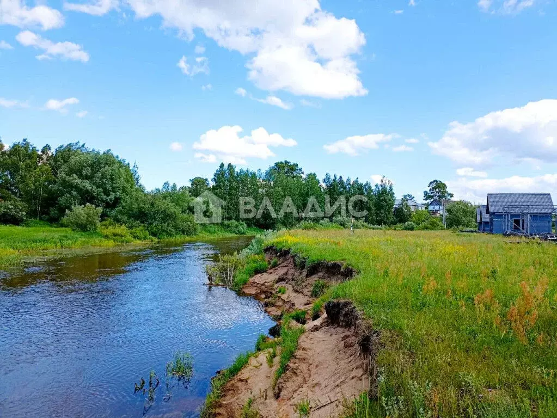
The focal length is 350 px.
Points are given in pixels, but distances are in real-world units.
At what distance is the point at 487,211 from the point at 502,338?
45.9m

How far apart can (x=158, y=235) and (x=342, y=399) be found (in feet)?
149

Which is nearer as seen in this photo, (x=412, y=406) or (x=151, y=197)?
(x=412, y=406)

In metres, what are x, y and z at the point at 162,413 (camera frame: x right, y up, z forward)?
(-2.35, -4.16, 7.18)

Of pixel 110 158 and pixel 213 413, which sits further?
pixel 110 158

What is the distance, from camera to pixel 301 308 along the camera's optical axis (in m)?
12.2

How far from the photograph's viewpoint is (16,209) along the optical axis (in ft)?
148

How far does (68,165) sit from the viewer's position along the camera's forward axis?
5188cm

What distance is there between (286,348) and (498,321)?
4.36m

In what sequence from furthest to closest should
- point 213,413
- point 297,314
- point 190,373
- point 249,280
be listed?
point 249,280 → point 297,314 → point 190,373 → point 213,413

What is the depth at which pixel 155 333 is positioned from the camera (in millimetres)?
11570

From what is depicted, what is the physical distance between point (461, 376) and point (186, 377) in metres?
6.51

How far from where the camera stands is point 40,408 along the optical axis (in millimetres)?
7348

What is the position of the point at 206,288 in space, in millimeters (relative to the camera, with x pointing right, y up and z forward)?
(-3718, -4067, 18172)

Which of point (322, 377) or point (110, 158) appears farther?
point (110, 158)

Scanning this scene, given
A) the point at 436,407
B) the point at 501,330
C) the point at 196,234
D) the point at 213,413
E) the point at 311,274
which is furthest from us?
the point at 196,234

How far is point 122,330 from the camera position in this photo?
11984mm

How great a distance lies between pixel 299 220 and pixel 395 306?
203 ft

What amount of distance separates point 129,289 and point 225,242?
1076 inches

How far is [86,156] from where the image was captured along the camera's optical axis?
51.8 metres

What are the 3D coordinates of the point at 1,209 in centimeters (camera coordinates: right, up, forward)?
(-3402, -10, 4353)

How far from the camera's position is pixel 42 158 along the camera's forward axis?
63562 millimetres

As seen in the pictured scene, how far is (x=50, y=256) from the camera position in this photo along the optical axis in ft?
92.8
